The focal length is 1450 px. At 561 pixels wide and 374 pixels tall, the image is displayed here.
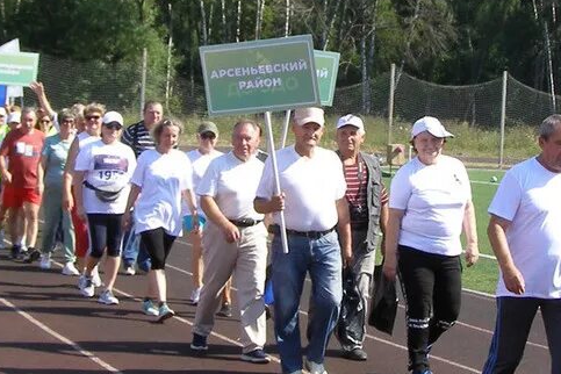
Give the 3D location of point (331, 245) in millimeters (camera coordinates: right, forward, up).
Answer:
(366, 10350, -419)

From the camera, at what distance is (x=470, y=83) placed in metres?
70.3

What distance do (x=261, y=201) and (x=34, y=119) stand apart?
26.9ft

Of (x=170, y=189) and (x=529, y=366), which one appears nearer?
(x=529, y=366)

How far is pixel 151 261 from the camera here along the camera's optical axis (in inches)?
538

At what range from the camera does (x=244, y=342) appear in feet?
37.8

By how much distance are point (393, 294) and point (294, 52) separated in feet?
7.55

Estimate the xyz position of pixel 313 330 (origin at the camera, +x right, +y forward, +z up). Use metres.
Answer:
(0.24, 10.48, -1.04)

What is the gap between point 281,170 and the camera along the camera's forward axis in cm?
1046

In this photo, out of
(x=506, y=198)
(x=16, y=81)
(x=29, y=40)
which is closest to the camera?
(x=506, y=198)

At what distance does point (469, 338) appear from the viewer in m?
13.1

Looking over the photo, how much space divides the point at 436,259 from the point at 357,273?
5.96ft

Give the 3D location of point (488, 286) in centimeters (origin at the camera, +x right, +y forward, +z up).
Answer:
(249, 1724, -119)

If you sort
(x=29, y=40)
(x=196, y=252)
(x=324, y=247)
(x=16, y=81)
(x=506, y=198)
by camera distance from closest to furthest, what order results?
(x=506, y=198)
(x=324, y=247)
(x=196, y=252)
(x=16, y=81)
(x=29, y=40)

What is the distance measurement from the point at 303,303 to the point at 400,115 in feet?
103

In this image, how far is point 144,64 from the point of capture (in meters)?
35.1

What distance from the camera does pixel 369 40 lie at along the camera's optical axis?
65.3 meters

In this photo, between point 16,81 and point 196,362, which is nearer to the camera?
point 196,362

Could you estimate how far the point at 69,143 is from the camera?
16793mm

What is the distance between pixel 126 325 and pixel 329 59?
17.6 ft

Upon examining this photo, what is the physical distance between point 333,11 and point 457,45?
7071 millimetres

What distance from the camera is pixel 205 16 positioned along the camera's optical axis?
223 ft

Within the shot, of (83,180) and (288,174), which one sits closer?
(288,174)
